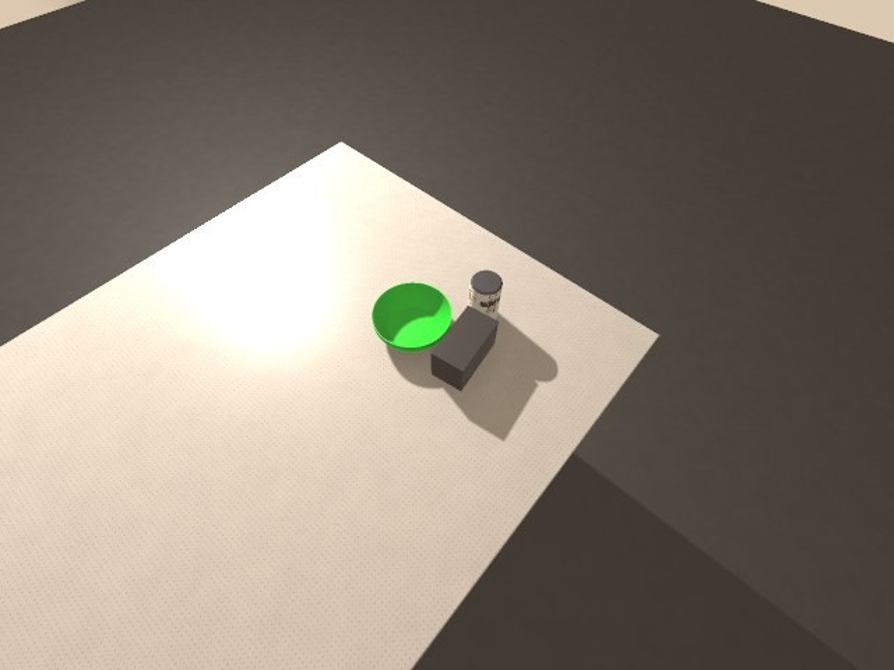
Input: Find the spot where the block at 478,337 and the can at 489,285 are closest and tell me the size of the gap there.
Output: 1.7 centimetres
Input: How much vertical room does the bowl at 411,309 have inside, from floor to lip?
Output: 5.2 centimetres
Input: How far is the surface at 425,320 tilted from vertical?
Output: 89°
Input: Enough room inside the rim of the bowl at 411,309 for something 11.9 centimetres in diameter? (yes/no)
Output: Yes
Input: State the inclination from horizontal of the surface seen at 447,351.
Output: 0°
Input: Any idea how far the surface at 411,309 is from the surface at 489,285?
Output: 20.6 centimetres
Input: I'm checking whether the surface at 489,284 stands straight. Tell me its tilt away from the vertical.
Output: 89°
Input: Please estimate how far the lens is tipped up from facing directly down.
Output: 33°
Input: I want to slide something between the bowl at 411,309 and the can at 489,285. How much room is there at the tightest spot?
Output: 4.1 centimetres
